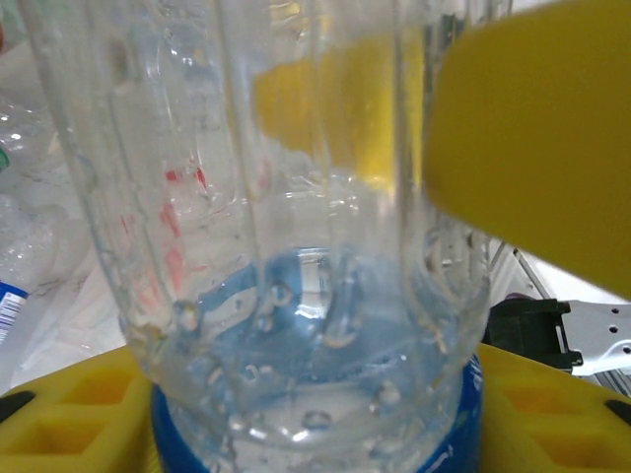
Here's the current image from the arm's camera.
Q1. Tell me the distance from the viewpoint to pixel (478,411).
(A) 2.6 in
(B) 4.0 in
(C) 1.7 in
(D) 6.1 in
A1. A

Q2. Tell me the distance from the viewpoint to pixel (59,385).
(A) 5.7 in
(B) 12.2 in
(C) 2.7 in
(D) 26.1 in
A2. C

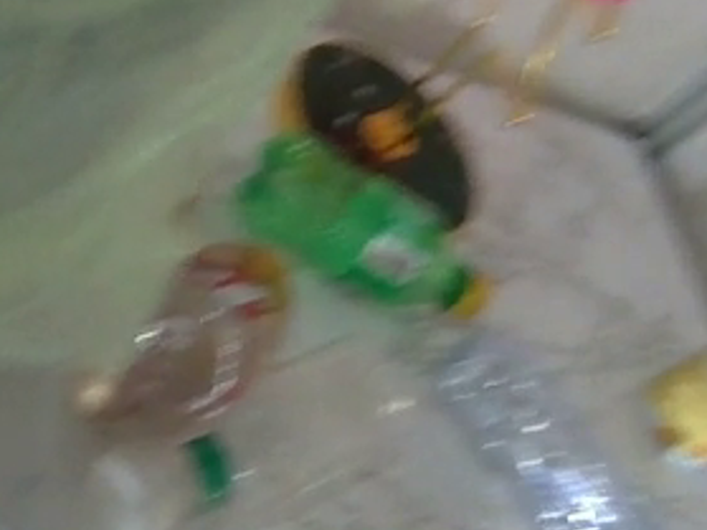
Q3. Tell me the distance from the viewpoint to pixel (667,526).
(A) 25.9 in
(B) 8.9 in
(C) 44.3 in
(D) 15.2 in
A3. A

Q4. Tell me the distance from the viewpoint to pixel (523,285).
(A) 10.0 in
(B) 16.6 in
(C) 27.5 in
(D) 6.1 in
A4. C

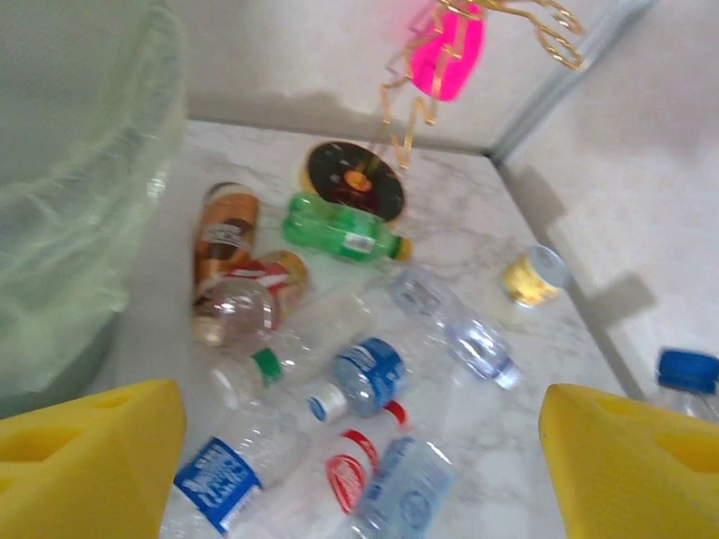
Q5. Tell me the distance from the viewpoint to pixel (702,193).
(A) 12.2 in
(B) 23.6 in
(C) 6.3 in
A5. B

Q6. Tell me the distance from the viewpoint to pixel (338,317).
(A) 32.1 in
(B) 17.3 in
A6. B

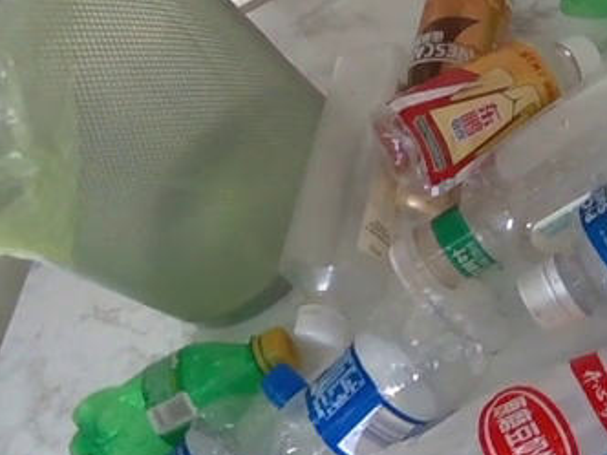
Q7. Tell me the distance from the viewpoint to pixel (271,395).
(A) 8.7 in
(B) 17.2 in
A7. B

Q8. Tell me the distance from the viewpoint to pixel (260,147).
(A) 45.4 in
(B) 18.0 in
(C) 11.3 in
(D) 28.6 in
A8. B

